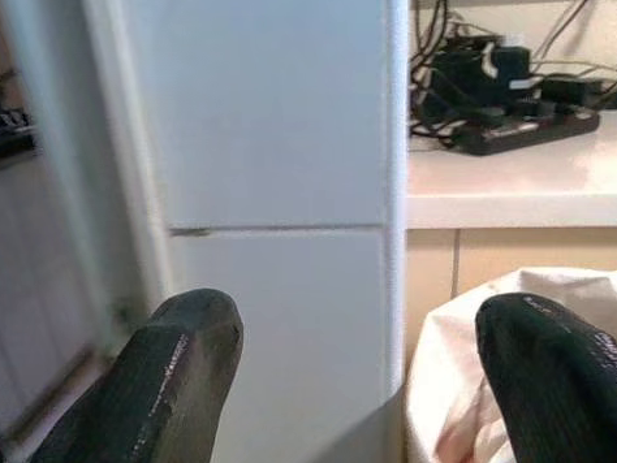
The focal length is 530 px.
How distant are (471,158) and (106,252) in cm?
47.4

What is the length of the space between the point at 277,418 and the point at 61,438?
31.8 centimetres

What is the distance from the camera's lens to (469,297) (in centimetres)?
43.6

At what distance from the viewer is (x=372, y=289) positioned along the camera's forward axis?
31.4 centimetres

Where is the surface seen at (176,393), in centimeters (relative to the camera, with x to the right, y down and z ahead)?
(-1.7, 2.1, 6.6)

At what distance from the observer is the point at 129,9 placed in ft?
0.842

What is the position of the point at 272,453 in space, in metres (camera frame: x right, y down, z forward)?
(-0.026, 0.160, 0.373)

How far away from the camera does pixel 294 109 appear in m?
0.273

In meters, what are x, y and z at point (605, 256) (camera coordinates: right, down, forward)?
(0.301, 0.026, 0.527)

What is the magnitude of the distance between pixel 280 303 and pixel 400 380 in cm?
9.3

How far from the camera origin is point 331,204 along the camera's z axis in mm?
292

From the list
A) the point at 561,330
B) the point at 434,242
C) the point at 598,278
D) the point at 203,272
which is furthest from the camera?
the point at 434,242

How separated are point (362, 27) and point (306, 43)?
2.8 centimetres

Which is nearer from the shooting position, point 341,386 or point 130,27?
point 130,27

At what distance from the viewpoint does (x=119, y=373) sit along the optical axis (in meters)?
0.069

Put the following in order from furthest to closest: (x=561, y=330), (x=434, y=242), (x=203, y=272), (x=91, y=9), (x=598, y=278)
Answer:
1. (x=434, y=242)
2. (x=598, y=278)
3. (x=203, y=272)
4. (x=91, y=9)
5. (x=561, y=330)

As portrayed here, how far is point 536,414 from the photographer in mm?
78

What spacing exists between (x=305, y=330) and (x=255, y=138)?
12.4 centimetres

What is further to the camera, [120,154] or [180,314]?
[120,154]

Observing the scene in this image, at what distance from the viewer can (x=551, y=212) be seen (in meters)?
0.514

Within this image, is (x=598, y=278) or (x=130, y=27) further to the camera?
(x=598, y=278)

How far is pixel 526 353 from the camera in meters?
0.083

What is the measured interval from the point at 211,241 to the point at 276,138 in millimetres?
72
